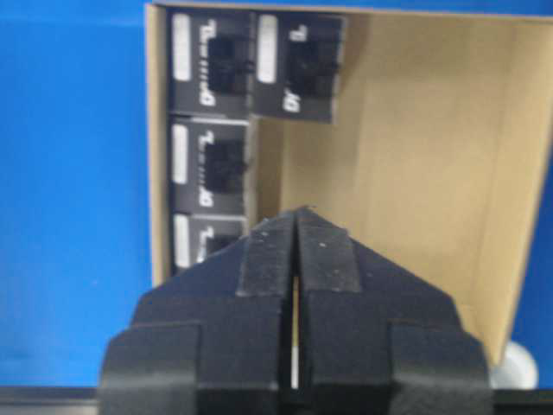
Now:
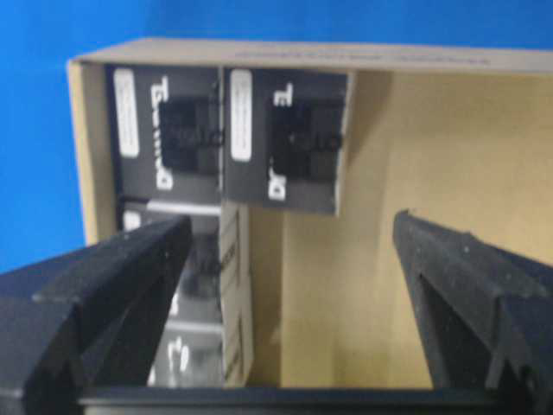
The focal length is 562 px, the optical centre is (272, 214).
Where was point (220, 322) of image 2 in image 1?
[242, 213]
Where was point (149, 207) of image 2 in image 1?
[193, 120]
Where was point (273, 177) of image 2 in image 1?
[289, 95]
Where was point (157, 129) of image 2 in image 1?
[204, 59]
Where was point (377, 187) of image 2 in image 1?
[355, 116]
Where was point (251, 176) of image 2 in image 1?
[271, 95]
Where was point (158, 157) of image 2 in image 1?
[203, 81]
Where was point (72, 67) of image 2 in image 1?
[150, 8]
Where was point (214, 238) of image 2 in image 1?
[241, 143]
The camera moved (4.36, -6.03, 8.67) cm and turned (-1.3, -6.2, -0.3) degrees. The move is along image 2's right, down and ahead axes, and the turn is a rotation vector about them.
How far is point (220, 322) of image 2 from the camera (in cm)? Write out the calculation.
Same point in image 1: (242, 213)
Lens distortion: small
With the camera's turn undone = (242, 213) rotated by (1.3, 6.2, 0.3) degrees = (303, 200)
Shift in y = 200 - 322 = -122 px
Pixels from centre = 200 - 214 = -14 px
Depth = (focal length · move down - pixels from centre · move ahead) / shift = (562 · (-6.03) - (-14) · 8.67) / (-122) = (-3388.86 - (-121.38)) / (-122) = -3267.48 / (-122) = 26.8 cm
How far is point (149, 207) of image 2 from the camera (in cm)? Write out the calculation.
Same point in image 1: (193, 120)
Lens distortion: small
With the camera's turn undone = (193, 120) rotated by (1.3, 6.2, 0.3) degrees = (255, 108)
Shift in x = 255 - 149 = 106 px
Pixels from centre = 255 - 272 = -17 px
Depth = (focal length · move right - pixels from centre · move ahead) / shift = (562 · 4.36 - (-17) · 8.67) / 106 = (2450.32 - (-147.39)) / 106 = 2597.71 / 106 = 24.5 cm
